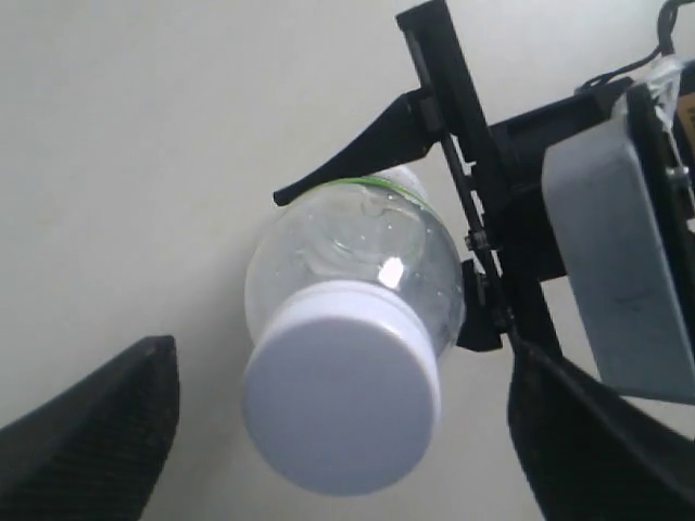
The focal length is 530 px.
**How far is the cap at pixel (342, 407) from my fingertips?**
About 1.1cm

